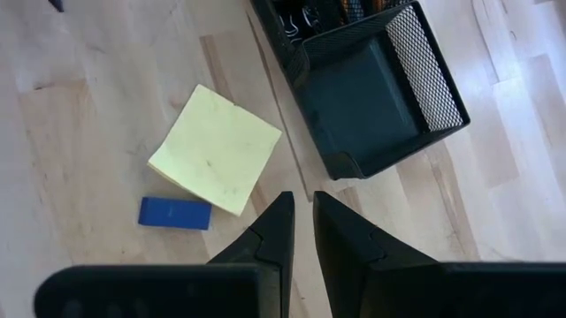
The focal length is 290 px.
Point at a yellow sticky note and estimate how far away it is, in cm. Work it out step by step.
Location: (215, 147)
Edge pixels: (173, 125), (260, 175)
Size in the image = √((260 - 173)² + (175 - 125)²) = 100 px
Actual size ≈ 7.6 cm
Distance from the camera = focal length · actual size / size in the image = 290 · 7.6 / 100 = 22.0 cm
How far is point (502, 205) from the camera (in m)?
0.280
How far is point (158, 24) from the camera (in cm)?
22.3
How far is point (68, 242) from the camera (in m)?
0.198
